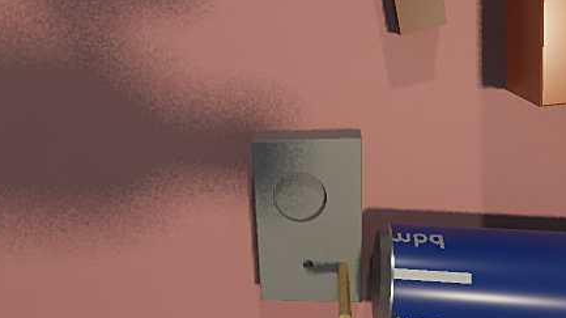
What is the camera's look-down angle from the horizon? 74 degrees.
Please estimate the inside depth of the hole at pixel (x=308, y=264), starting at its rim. 0.5 centimetres.
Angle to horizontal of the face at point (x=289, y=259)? 0 degrees.
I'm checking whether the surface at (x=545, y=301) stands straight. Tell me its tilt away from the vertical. 75 degrees.
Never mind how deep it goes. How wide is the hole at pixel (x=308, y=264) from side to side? 0.5 centimetres.
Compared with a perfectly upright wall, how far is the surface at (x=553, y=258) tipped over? 34 degrees.
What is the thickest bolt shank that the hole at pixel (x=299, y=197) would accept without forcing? 2.6 centimetres.
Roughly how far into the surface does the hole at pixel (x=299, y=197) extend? 0.4 centimetres.
